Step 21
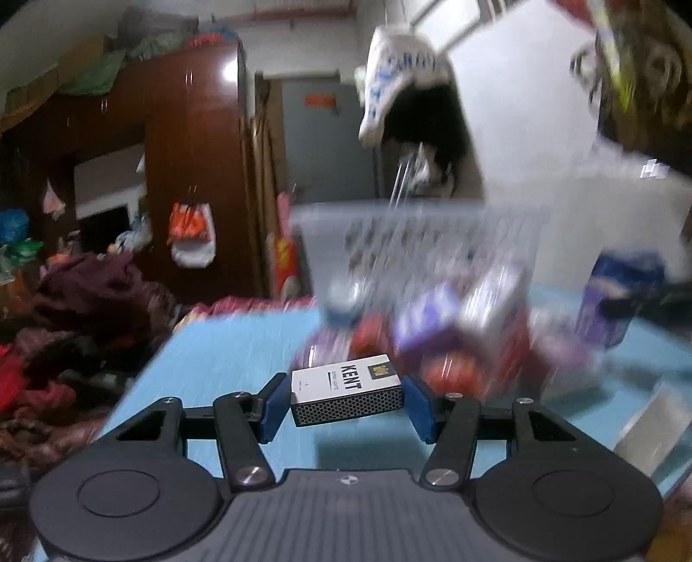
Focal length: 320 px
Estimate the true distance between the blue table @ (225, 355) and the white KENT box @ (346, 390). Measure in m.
Around 0.188 meters, point to point.

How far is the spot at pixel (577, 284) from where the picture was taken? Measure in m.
Close to 0.785 meters.

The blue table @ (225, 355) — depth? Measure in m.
Estimated at 0.299 meters.

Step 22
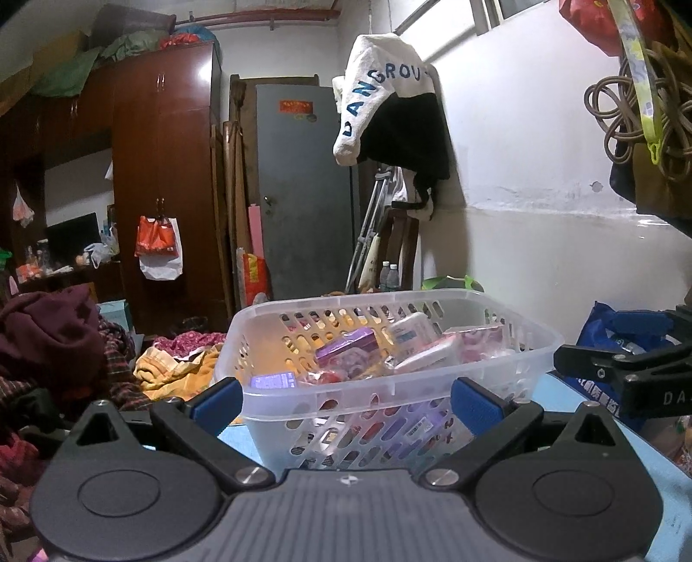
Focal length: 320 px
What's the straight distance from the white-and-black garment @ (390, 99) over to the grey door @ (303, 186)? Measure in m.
About 1.525 meters, straight-line.

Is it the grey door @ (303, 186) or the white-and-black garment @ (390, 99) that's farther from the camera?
The grey door is more distant.

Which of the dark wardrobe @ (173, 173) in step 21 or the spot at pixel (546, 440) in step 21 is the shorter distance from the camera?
The spot at pixel (546, 440) in step 21 is closer to the camera.

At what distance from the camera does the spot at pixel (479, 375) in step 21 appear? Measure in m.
Close to 0.178 meters.

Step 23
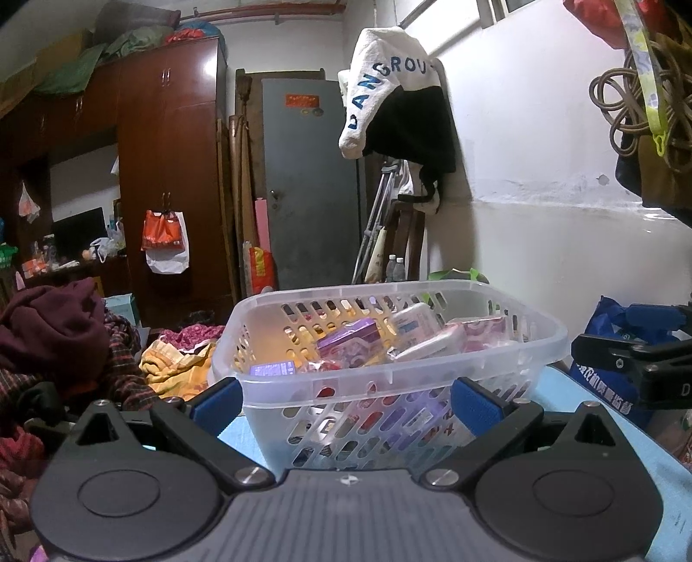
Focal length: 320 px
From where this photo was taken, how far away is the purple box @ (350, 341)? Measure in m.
About 0.330 meters from the camera.

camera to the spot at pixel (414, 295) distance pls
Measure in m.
Roughly 0.370 meters.

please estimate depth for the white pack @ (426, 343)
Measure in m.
Estimated at 0.247 meters.

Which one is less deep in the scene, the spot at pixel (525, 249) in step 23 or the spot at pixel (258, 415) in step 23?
The spot at pixel (258, 415) in step 23 is the nearer one.

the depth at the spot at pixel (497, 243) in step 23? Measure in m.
Roughly 1.032 meters from the viewpoint.

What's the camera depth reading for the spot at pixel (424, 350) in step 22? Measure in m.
I'd estimate 0.256 meters.

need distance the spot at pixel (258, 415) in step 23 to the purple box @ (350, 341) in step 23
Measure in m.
Estimated: 0.149 meters.

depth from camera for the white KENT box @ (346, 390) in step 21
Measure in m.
The white KENT box @ (346, 390) in step 21 sits about 0.154 meters away.

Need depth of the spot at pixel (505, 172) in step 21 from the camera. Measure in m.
Roughly 1.037 meters from the viewpoint.

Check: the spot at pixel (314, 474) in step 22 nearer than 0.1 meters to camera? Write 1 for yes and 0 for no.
1

